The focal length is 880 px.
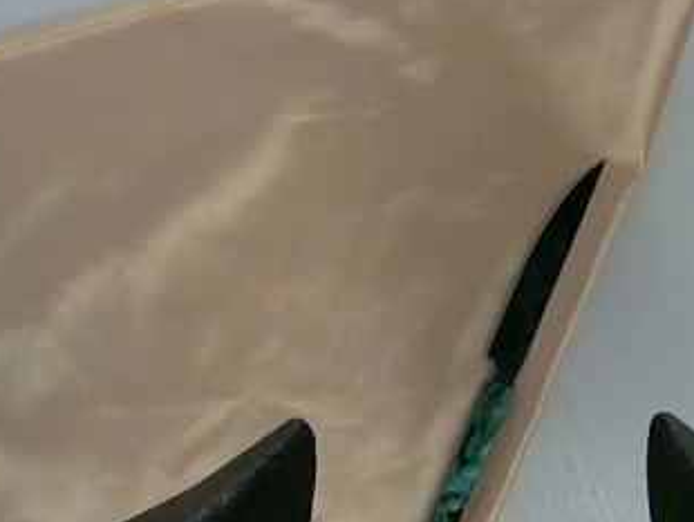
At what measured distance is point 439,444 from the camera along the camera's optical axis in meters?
0.393

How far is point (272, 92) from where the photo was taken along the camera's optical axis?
1.384ft

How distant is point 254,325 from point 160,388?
1.92 inches

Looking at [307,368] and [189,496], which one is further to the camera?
[307,368]

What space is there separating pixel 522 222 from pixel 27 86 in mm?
233

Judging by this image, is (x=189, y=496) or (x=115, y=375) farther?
(x=115, y=375)

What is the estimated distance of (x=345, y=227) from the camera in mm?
412

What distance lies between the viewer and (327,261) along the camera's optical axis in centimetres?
40.9

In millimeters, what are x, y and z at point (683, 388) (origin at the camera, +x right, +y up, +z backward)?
(160, -61, -400)

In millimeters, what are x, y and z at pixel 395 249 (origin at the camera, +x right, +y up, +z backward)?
(23, 5, -410)

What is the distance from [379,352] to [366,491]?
6.2 cm

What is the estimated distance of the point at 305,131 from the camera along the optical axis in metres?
0.418

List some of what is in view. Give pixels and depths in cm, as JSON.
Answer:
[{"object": "napkin", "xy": [249, 222], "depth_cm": 41.3}, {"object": "utensil", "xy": [493, 413], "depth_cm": 39.5}]

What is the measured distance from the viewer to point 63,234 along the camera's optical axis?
0.413 metres

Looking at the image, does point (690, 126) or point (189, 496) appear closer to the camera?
point (189, 496)

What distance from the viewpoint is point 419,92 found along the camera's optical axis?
1.393 ft

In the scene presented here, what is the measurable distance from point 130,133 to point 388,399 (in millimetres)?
168

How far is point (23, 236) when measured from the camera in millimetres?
412
